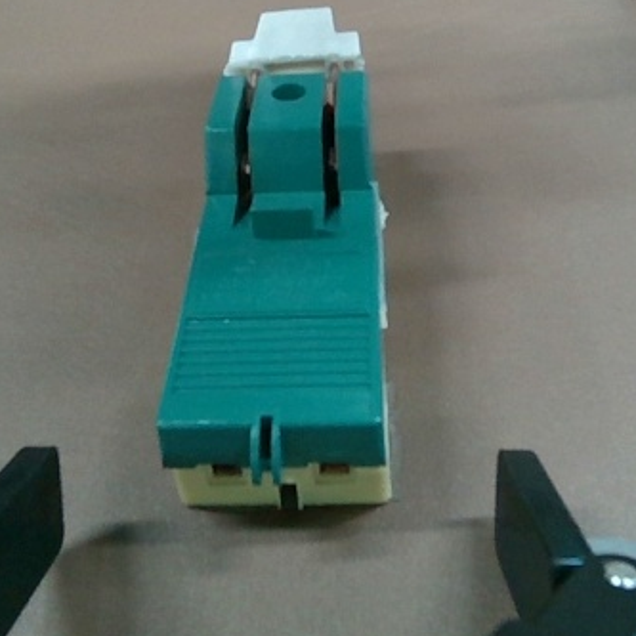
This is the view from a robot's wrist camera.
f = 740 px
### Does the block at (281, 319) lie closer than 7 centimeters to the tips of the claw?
yes

